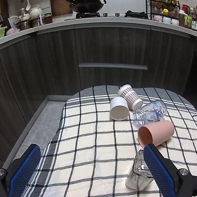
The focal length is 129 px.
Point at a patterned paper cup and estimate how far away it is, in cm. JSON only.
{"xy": [129, 97], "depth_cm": 48.2}
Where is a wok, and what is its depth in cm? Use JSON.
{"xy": [86, 5], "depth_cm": 88.6}
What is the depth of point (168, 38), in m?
0.784
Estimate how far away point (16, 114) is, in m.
0.891
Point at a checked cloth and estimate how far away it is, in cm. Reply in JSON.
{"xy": [93, 155], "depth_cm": 35.6}
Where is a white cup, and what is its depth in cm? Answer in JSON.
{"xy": [119, 109], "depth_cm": 43.1}
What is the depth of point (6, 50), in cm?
69.4
